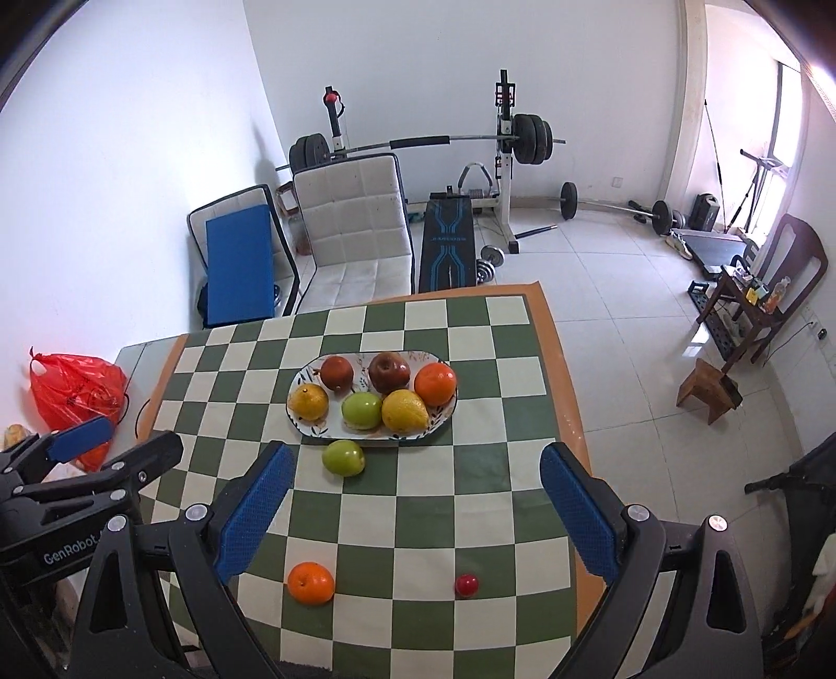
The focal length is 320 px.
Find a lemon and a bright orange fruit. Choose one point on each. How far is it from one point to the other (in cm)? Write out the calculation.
Lemon: at (405, 413), depth ≈ 42.9 cm
Bright orange fruit: at (433, 383), depth ≈ 45.1 cm
Gap in the image plane ≈ 5.6 cm
Depth gap = 45.1 − 42.9 = 2.2 cm
Total distance = √(gap in the image plane² + depth gap²) = √(5.6² + 2.2²) = 6.0 cm
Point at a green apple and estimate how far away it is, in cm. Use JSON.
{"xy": [344, 458], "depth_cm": 41.4}
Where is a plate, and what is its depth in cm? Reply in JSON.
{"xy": [329, 428], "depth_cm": 47.9}
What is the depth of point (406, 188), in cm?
208.1
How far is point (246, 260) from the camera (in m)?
1.04
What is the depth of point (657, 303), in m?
1.50
